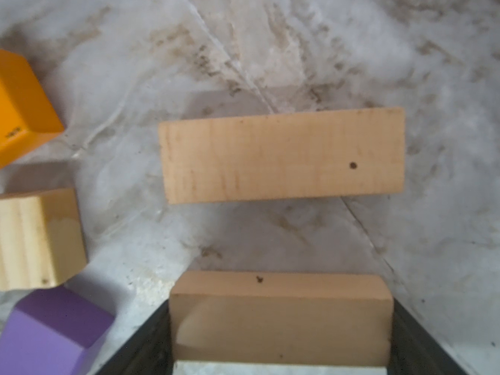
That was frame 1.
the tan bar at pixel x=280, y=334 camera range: 8.2 centimeters
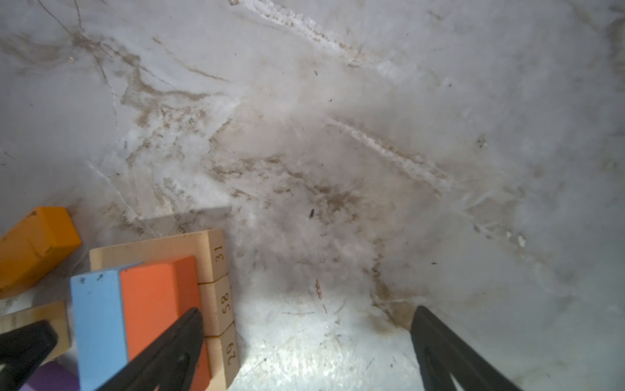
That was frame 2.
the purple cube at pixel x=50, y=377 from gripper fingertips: 17.1 centimeters
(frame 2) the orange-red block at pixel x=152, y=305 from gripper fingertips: 7.0 centimeters
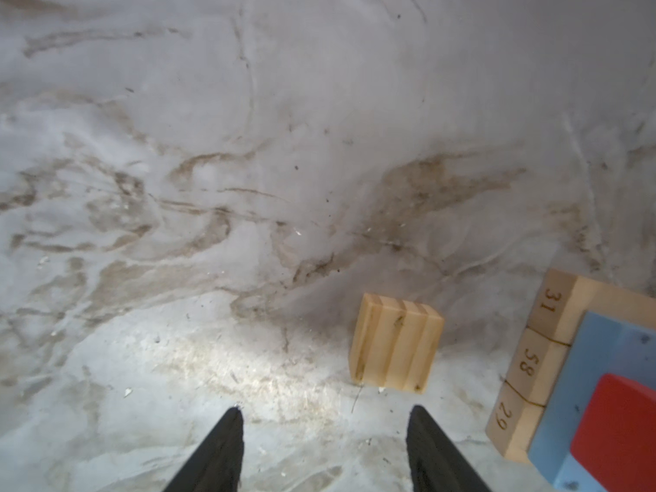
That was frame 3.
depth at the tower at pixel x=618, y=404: 9.1 centimeters
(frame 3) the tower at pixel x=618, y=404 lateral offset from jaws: right 9.3 centimeters
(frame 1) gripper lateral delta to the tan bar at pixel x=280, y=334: right 0.1 centimeters
